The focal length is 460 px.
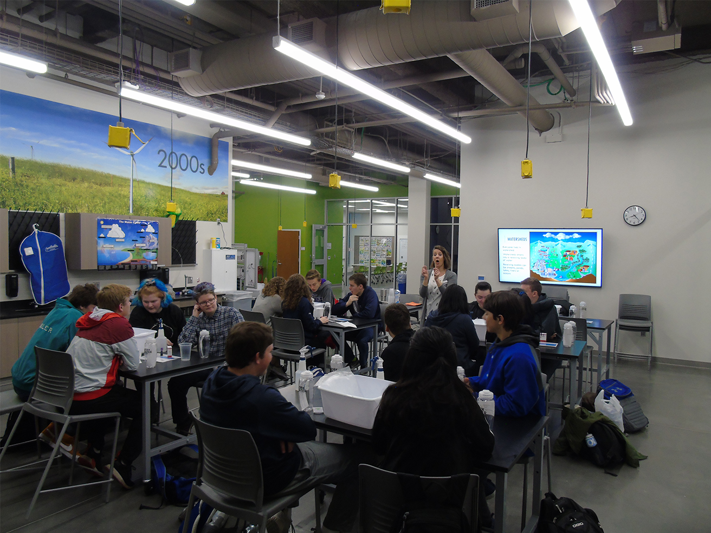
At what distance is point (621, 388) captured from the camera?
4.29m

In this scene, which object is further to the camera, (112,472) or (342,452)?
(112,472)

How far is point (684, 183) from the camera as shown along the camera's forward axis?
6340 mm

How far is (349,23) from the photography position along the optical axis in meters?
4.29

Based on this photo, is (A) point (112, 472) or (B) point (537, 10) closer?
(A) point (112, 472)

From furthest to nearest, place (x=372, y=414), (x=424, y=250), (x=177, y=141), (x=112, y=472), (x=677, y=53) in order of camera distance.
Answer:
(x=424, y=250) > (x=177, y=141) > (x=677, y=53) > (x=112, y=472) > (x=372, y=414)

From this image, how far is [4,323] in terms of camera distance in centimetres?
490

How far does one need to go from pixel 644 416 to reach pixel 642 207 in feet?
11.9

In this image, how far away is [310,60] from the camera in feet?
11.5

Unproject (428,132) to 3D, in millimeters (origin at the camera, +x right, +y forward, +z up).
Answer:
(1551, 9664, 2822)

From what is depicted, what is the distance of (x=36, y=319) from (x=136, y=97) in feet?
9.11

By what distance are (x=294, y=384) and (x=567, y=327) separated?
99.2 inches

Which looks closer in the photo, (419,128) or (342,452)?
(342,452)

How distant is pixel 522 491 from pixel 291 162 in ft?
36.1

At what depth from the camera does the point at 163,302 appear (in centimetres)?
411

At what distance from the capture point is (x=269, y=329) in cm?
220

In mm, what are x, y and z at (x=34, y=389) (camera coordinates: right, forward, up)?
(-2086, 2973, -798)

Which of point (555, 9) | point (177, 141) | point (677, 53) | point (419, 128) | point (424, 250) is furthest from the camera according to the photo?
point (424, 250)

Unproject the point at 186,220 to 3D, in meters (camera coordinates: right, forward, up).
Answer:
(-2.77, 7.48, 0.76)

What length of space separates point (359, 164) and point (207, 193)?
5528mm

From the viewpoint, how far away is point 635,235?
6637 mm

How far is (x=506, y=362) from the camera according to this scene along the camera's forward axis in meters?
2.32

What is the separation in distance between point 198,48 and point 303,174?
5882mm
